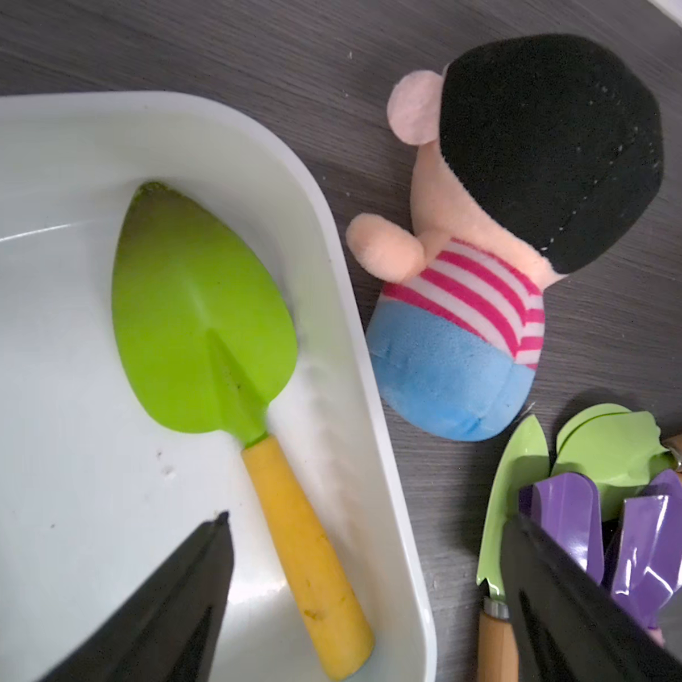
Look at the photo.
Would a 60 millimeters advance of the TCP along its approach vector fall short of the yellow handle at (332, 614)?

No.

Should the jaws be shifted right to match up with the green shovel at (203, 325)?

No.

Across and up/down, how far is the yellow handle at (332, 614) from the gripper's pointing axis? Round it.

Move the gripper 1 centimeter left and 8 centimeters down.

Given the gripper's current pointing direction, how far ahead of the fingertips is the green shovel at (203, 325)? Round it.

It's 6 centimeters.

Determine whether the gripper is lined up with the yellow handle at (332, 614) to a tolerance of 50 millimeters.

No.

